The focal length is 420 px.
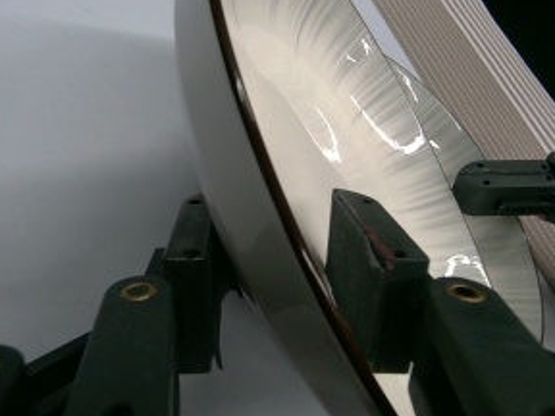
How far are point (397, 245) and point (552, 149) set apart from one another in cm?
45.7

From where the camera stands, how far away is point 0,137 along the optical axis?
135 mm

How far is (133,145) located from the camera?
0.166 meters

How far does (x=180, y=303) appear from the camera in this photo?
0.246ft

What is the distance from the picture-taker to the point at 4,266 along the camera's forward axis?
0.118m

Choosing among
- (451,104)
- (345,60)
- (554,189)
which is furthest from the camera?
(451,104)

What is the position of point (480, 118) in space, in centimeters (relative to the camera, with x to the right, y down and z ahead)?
(17.7, -7.9, 38.6)

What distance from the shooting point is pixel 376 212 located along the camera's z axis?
0.093 metres

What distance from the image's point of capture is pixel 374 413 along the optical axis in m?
0.066

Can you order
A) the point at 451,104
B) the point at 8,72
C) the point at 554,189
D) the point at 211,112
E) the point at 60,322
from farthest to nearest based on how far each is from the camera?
the point at 451,104 → the point at 554,189 → the point at 8,72 → the point at 60,322 → the point at 211,112

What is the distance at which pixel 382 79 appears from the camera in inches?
9.28

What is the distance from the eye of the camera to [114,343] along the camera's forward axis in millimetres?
56

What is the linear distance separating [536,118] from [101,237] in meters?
0.486

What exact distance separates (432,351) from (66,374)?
0.059 metres

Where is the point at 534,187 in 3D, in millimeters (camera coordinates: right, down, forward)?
(114, -9, 199)

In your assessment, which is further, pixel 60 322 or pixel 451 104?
pixel 451 104

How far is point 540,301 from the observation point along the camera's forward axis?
0.210m

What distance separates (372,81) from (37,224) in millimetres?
183

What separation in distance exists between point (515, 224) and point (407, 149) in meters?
0.067

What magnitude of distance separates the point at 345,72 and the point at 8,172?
0.169 m

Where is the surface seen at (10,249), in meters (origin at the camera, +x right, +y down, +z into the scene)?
(-0.082, 0.013, 0.121)

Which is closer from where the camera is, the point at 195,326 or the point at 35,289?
the point at 195,326

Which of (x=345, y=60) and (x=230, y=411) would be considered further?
(x=345, y=60)
